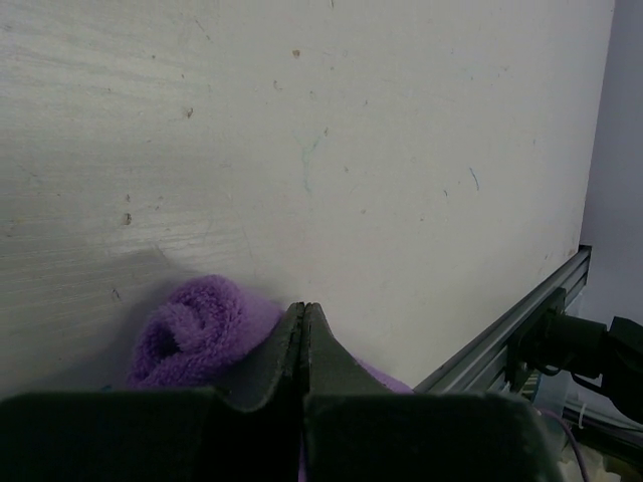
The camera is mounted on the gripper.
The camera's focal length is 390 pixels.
Find which of the spot at pixel (337,55) and the spot at pixel (544,111) lies farther from the camera.
A. the spot at pixel (337,55)
B. the spot at pixel (544,111)
B
Report the depth value at the spot at pixel (299,317).
A. 0.127 m
B. 0.386 m
C. 0.221 m
A
Length of the straight line joining the spot at pixel (508,224) and the spot at pixel (299,317)?
A. 0.038 m
B. 0.286 m
C. 0.075 m
D. 0.146 m
B
Need to know the nearer one: the spot at pixel (448,77) or the spot at pixel (491,349).
A. the spot at pixel (448,77)
B. the spot at pixel (491,349)
A
Between the spot at pixel (544,111) and the spot at pixel (544,162), what's the distance?
A. 0.052 m
B. 0.029 m
A
